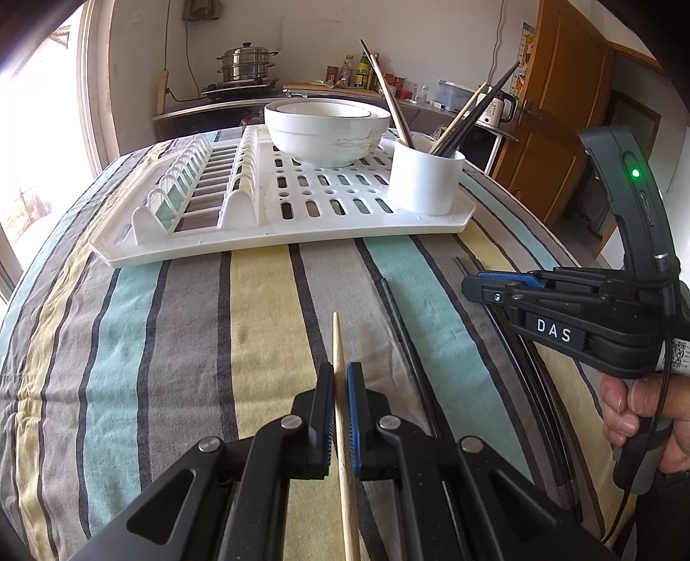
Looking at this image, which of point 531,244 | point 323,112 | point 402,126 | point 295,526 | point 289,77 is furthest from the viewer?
point 289,77

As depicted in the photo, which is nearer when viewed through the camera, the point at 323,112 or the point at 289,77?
the point at 323,112

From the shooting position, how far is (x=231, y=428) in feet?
0.358

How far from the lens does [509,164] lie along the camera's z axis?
1.187 meters

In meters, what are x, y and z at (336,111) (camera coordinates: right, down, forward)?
(-0.007, -0.262, 0.297)

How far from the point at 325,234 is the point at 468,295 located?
0.374ft

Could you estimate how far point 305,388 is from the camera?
128 mm

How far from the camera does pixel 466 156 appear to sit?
54.14 inches

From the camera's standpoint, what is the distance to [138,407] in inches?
4.06

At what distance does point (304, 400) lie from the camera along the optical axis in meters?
0.095

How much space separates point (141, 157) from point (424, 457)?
583mm

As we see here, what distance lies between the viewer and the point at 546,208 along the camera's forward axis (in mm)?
1448

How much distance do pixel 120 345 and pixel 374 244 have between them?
0.660 feet

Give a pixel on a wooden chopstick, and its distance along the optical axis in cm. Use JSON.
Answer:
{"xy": [337, 341], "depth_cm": 13.8}

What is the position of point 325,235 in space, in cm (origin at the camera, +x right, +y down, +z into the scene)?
(-1.2, -4.8, 19.1)

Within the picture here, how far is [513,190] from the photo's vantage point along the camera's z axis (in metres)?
1.337

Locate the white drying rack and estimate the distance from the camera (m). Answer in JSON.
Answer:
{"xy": [276, 225], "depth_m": 0.199}

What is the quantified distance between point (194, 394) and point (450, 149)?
0.946 feet

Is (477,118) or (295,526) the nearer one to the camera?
(295,526)

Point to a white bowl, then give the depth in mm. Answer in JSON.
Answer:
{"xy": [326, 130], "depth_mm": 227}
